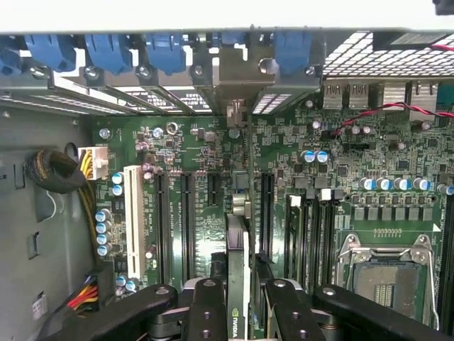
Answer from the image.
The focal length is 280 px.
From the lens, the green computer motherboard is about 21.4 centimetres away.
